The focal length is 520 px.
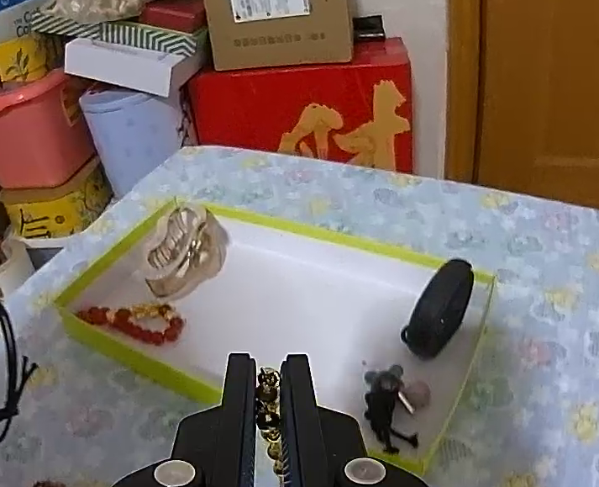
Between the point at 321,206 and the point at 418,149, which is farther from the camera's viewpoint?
the point at 418,149

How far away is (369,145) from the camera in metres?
0.94

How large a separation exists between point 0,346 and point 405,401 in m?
0.31

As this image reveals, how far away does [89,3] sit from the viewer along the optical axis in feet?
2.39

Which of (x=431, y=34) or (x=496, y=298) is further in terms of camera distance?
(x=431, y=34)

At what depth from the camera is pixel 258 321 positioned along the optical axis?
0.36 metres

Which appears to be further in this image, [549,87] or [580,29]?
[549,87]

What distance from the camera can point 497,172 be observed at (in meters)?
1.07

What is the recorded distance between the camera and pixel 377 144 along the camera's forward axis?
0.93 meters

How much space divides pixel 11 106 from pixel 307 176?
0.61 m

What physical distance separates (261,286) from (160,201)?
0.582 ft

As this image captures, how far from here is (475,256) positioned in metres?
0.39

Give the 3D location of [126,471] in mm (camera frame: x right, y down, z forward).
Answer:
(-99, 134, 269)

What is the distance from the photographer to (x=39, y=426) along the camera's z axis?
29.6 centimetres

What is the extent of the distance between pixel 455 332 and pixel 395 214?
147 millimetres

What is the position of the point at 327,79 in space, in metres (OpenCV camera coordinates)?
(0.050, -0.280, 0.856)

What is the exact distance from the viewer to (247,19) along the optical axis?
2.668ft
